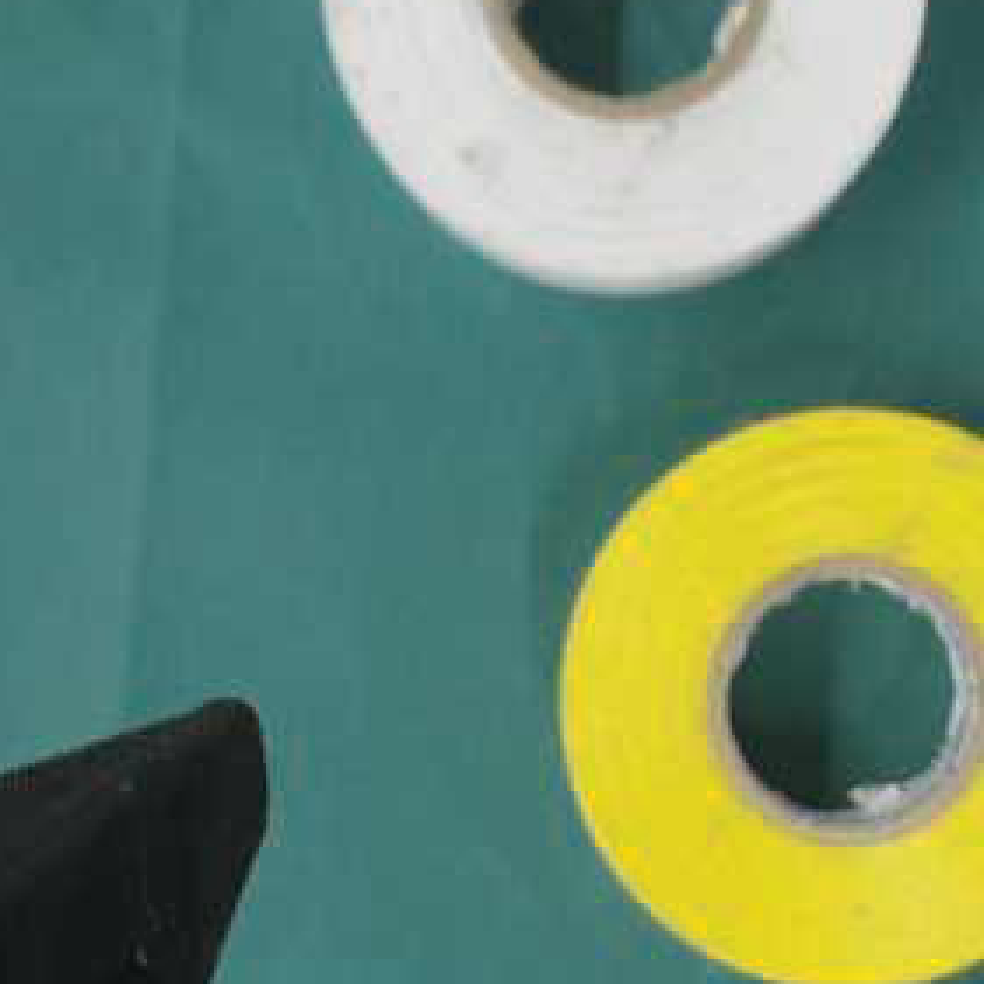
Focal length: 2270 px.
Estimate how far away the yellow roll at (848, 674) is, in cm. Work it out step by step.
True size ≈ 7.2 cm
Endpoints: (728, 961), (952, 429)
Apparent size = √((952 − 728)² + (961 − 429)²) = 577 px
Distance from the camera = focal length × true size / apparent size = 2270 × 7.2 / 577 = 28.3 cm
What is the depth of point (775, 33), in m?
0.274
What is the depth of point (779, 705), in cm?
29.7
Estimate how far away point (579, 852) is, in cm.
29.8
